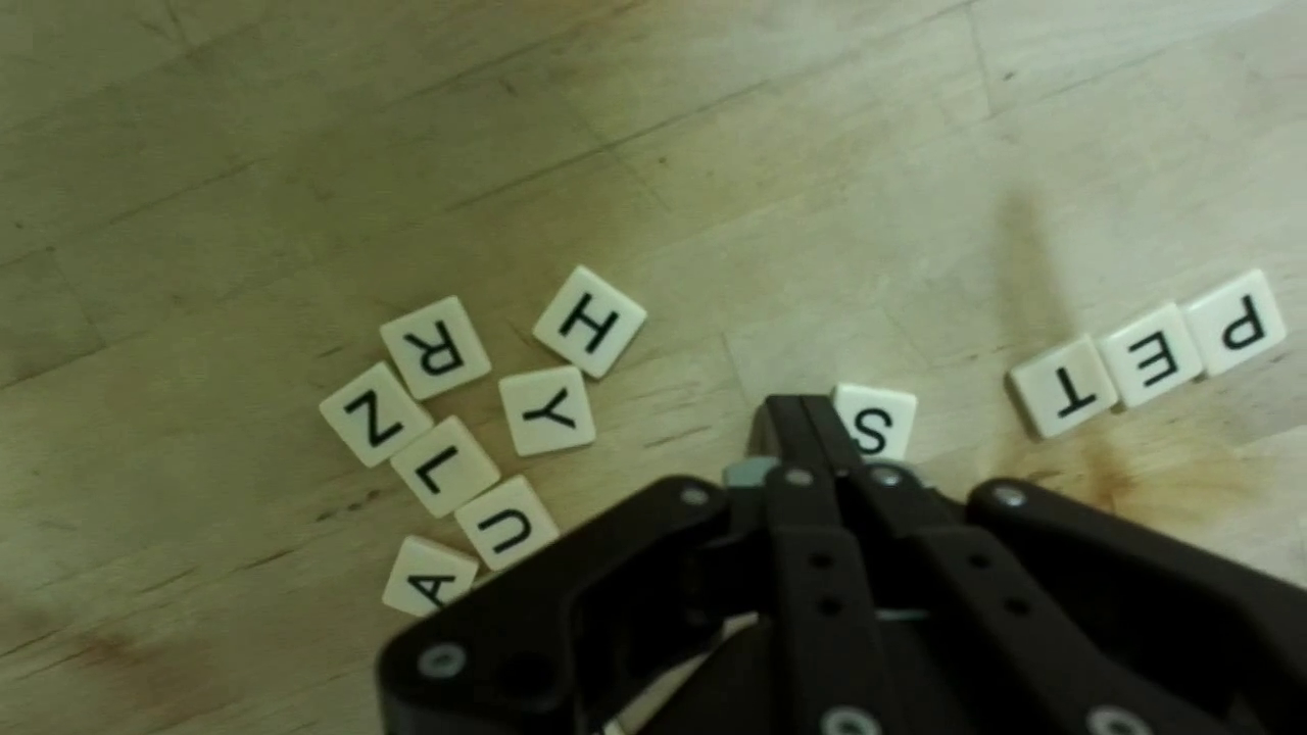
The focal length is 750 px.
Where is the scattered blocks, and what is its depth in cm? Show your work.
Position in the image: (548, 411)
Edge pixels: (507, 419), (589, 402)
Size in the image = √((589 - 507)² + (419 - 402)²) = 84 px
Physical size ≈ 1.9 cm
Depth = focal length · physical size / size in the image = 750 · 1.9 / 84 = 17.0 cm
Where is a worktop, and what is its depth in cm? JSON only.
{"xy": [715, 144], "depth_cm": 15.8}
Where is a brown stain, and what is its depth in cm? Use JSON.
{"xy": [1174, 484], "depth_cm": 18.0}
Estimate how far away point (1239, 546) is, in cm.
18.5
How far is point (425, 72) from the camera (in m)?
0.153
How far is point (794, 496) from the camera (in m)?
0.122
